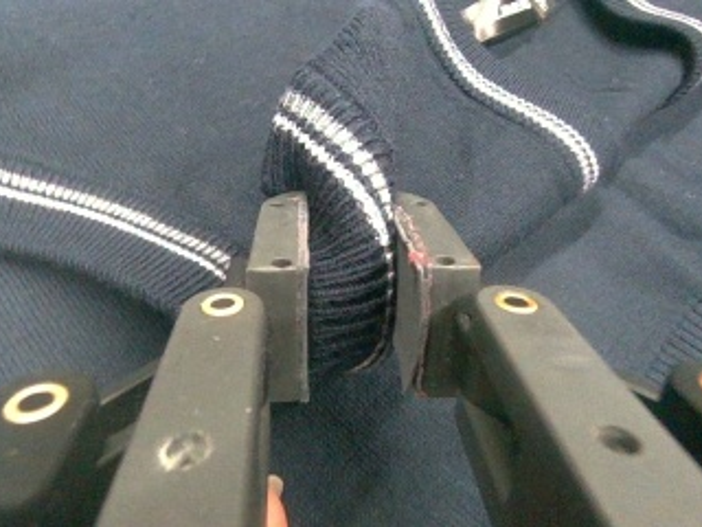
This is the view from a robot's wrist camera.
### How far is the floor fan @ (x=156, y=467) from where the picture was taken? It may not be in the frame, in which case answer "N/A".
N/A

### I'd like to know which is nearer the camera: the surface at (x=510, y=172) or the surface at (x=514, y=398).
the surface at (x=514, y=398)

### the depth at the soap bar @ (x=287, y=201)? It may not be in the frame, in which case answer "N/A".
N/A

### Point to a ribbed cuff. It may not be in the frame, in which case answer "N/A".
(x=343, y=273)

